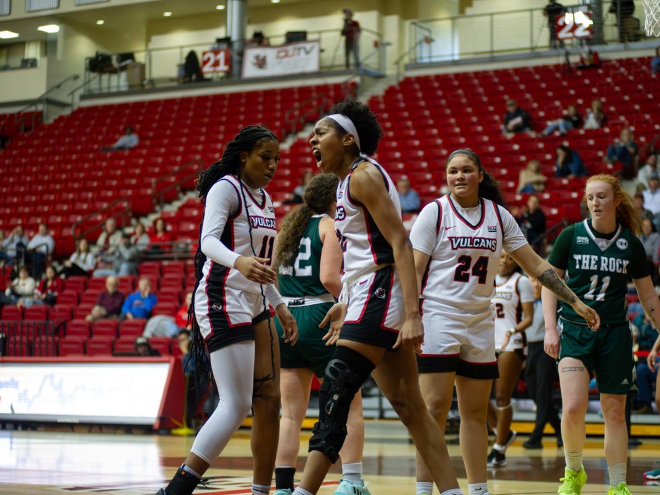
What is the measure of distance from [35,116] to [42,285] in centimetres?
1180

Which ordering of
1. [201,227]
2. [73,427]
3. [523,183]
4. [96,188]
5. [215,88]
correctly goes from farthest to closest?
[215,88], [96,188], [523,183], [73,427], [201,227]

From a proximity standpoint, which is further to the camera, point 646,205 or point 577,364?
point 646,205

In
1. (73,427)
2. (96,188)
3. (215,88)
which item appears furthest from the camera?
(215,88)

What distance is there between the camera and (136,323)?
15.5 m

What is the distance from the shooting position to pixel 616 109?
62.7ft

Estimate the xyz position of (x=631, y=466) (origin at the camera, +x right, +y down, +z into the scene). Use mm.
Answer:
(2610, 1897, 8032)

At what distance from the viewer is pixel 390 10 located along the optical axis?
2835cm

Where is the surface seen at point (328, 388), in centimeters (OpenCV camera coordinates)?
(-1, 64, 427)

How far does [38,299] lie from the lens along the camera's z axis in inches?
696

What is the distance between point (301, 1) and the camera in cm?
2983

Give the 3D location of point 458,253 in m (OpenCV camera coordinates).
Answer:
(0.71, 0.03, 5.10)

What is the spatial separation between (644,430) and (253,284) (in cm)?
765

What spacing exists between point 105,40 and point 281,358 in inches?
1095

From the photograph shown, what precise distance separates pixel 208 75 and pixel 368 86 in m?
5.71

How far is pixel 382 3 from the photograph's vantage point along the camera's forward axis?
2835 cm

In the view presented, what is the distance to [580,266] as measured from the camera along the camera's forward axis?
228 inches

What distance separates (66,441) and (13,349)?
404 centimetres

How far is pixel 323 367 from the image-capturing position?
561 cm

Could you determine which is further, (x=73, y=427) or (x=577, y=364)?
(x=73, y=427)

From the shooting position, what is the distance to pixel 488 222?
5.19 metres

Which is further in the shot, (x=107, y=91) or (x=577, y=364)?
(x=107, y=91)

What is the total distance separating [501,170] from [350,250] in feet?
44.6
